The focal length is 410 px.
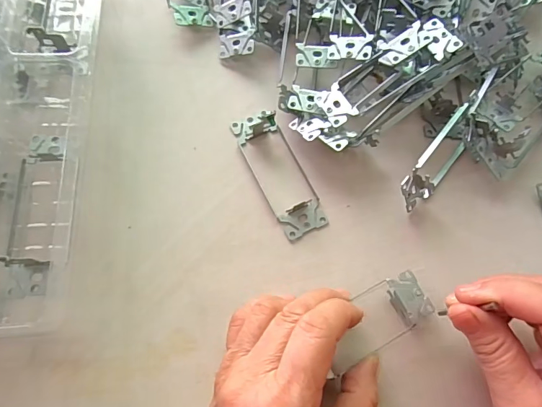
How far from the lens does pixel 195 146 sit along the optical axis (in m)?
0.316

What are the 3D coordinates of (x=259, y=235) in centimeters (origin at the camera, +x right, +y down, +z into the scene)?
(-0.9, 2.3, 29.5)

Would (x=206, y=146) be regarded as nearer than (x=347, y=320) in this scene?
No

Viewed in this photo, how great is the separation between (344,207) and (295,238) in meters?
0.045

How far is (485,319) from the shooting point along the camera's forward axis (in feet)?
0.727

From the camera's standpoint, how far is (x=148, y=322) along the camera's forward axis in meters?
0.274

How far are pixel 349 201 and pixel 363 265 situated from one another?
4.9 cm

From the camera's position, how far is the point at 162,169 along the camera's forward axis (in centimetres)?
30.8

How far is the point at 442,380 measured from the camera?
269mm

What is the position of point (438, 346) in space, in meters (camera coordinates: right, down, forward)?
(0.115, 0.097, 0.275)

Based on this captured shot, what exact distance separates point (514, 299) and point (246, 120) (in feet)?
0.716

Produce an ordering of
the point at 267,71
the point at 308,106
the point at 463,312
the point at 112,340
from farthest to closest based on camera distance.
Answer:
the point at 267,71 → the point at 308,106 → the point at 112,340 → the point at 463,312

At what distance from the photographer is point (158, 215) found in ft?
0.976

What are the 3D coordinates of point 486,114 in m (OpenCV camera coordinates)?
(0.165, -0.068, 0.308)

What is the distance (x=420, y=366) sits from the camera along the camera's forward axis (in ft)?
0.896

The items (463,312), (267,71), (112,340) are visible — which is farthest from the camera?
(267,71)

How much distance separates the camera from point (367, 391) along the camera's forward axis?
23.5 cm

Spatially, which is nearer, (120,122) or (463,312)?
(463,312)

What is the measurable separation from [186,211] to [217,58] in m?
0.136

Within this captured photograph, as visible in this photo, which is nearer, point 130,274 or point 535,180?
point 130,274

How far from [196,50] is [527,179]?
0.287 meters

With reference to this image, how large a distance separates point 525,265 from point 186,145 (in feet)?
0.882

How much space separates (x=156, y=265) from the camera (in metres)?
0.284
